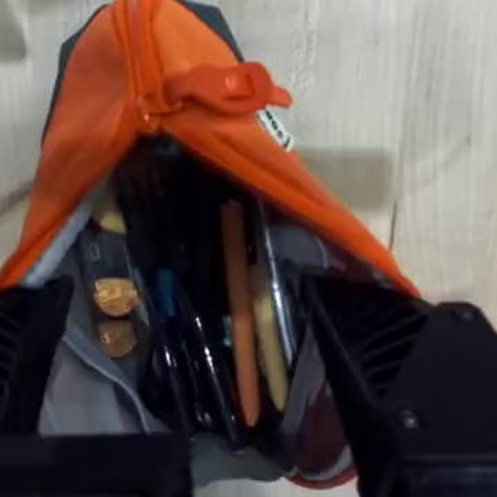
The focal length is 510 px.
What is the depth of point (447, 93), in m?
0.248
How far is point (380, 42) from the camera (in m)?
0.243
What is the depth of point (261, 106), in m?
0.194
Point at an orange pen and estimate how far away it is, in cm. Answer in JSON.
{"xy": [239, 318], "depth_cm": 22.9}
